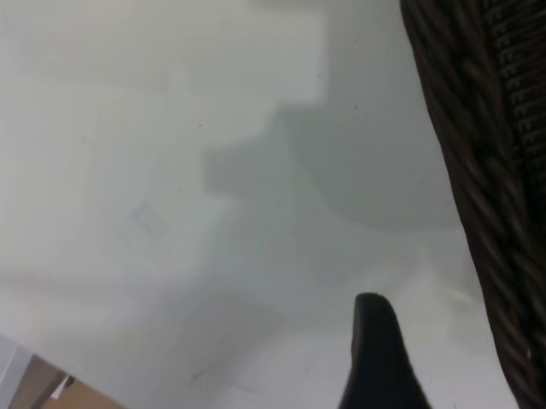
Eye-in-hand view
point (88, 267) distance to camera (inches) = 10
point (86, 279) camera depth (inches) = 10
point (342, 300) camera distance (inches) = 10
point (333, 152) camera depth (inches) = 9
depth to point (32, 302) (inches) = 10
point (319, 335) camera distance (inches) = 10
